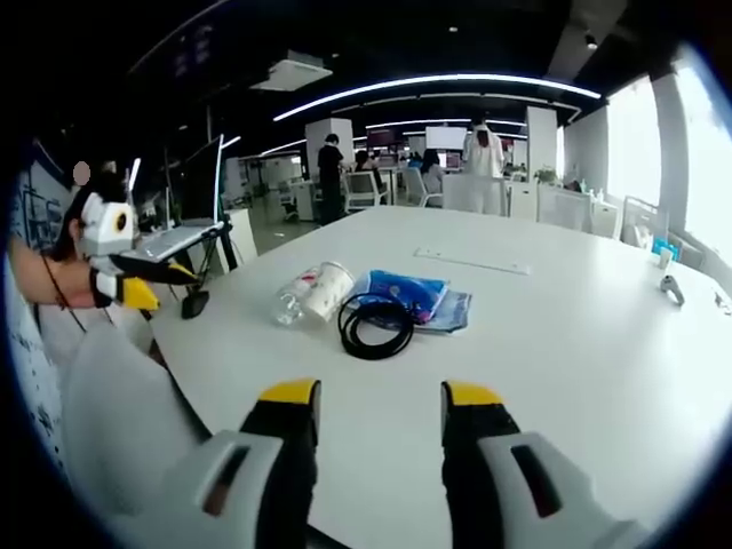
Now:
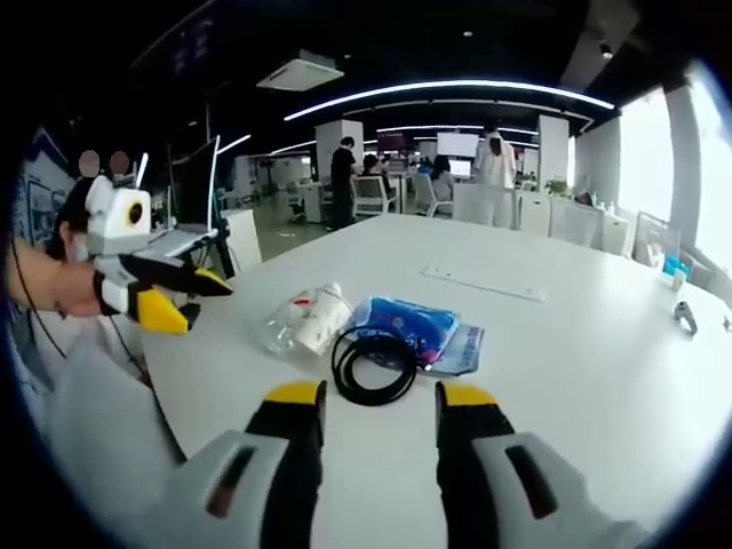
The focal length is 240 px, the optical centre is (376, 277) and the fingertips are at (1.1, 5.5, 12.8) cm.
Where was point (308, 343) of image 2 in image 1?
[316, 309]
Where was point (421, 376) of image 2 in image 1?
[418, 334]
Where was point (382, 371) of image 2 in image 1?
[382, 331]
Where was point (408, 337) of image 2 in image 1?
[404, 302]
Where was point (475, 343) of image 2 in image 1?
[464, 305]
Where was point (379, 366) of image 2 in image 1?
[379, 328]
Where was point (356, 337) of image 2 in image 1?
[357, 305]
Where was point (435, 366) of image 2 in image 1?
[429, 325]
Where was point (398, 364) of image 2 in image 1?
[397, 325]
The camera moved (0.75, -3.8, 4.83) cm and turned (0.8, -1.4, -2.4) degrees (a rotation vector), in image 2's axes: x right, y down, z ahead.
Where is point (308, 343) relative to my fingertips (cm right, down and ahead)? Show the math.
Same point in image 1: (316, 309)
Lens distortion: too large to triangulate
Depth ≈ 29.7 cm
Right of the camera ≈ -8.9 cm
Down from the camera ≈ 8.7 cm
From the fingertips = (right, down, depth) - fingertips = (-8.9, 8.7, 29.7) - (1.1, 5.5, 12.8) = (-10.0, 3.2, 16.9) cm
Between the fingers? no
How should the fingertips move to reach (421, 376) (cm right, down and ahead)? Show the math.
Same point in image 1: (418, 334)
Lens distortion: too large to triangulate
Depth ≈ 29.2 cm
Right of the camera ≈ 5.9 cm
Down from the camera ≈ 13.0 cm
From the fingertips = (right, down, depth) - fingertips = (5.9, 13.0, 29.2) - (1.1, 5.5, 12.8) = (4.8, 7.5, 16.4) cm
Between the fingers? no
